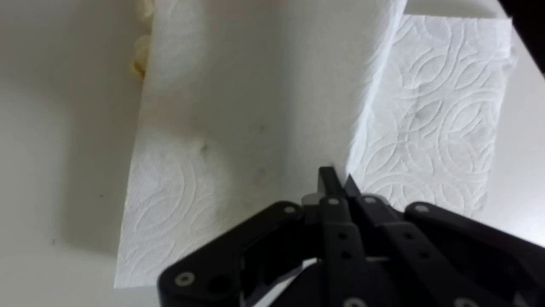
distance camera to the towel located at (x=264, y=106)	6.8 inches
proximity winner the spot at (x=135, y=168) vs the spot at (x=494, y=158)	the spot at (x=135, y=168)
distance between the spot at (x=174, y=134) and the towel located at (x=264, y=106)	2.0 inches
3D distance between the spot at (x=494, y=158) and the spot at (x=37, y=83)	10.5 inches
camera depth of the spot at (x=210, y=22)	6.3 inches
